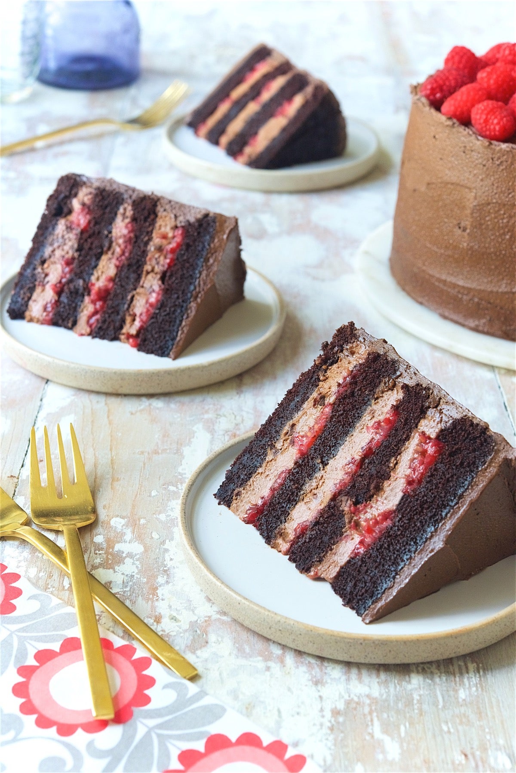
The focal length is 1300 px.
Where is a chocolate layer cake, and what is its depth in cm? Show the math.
Pixel: (128, 267)
Endpoints: (26, 257), (244, 278)
Apparent size = sqrt((244 - 26)^2 + (278 - 257)^2) = 219 px
True size: about 13.0 cm
Distance = focal length * true size / apparent size = 1300 * 13.0 / 219 = 77.2 cm
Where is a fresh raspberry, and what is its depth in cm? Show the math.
Pixel: (464, 102)
Endpoints: (447, 115), (483, 86)
Apparent size = sqrt((483 - 447)^2 + (115 - 86)^2) = 46 px
True size: about 2.7 cm
Distance = focal length * true size / apparent size = 1300 * 2.7 / 46 = 76.3 cm
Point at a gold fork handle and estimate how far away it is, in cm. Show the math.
Pixel: (87, 627)
Endpoints: (69, 526), (104, 718)
Apparent size = sqrt((104 - 69)^2 + (718 - 526)^2) = 195 px
True size: about 8.6 cm
Distance = focal length * true size / apparent size = 1300 * 8.6 / 195 = 57.3 cm
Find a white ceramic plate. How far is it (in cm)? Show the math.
Pixel: (271, 179)
Endpoints: (169, 157), (375, 164)
Apparent size = sqrt((375 - 169)^2 + (164 - 157)^2) = 206 px
True size: about 16.2 cm
Distance = focal length * true size / apparent size = 1300 * 16.2 / 206 = 102.2 cm
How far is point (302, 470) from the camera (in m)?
0.63
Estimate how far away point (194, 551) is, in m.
0.60
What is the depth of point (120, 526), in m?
0.64
